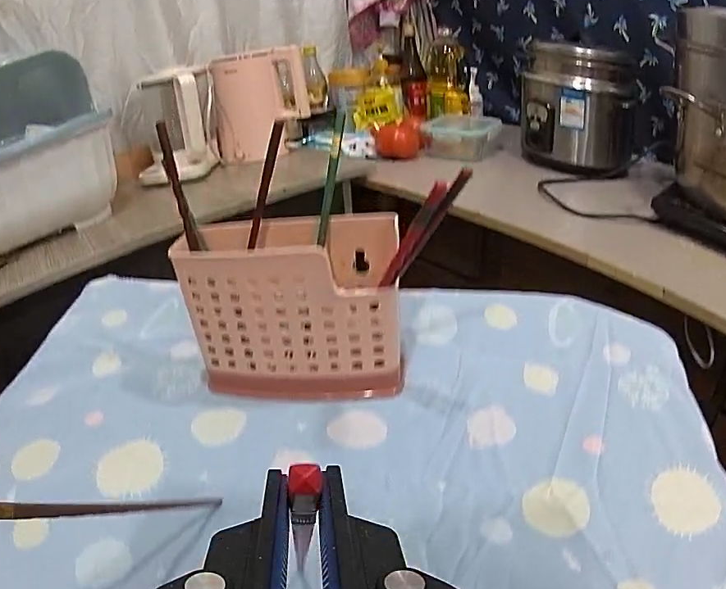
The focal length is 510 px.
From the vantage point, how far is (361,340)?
421 millimetres

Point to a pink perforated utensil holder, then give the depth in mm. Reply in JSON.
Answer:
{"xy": [295, 328], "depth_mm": 415}

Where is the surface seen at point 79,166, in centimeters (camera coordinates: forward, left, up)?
(69.2, 43.2, 21.4)

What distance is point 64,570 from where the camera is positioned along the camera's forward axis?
0.282 meters

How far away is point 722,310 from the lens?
1.663 ft

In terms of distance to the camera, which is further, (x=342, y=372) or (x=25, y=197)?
(x=25, y=197)

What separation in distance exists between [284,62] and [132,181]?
40.1 centimetres

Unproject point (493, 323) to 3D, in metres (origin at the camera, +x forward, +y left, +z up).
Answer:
(0.508, -0.133, -0.028)

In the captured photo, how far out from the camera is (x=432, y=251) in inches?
41.31

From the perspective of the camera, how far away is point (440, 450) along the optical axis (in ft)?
1.252

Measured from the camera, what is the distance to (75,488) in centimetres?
35.3

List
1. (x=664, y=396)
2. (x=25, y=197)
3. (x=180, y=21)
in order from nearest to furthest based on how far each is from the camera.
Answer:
1. (x=664, y=396)
2. (x=25, y=197)
3. (x=180, y=21)

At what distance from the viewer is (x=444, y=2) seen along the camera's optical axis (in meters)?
1.319

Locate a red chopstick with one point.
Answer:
(303, 481)

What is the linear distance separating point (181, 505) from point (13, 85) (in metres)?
0.802

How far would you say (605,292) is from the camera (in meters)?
0.674

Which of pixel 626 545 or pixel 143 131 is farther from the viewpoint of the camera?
pixel 143 131

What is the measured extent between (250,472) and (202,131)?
2.345 ft

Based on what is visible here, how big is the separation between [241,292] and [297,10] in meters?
1.026
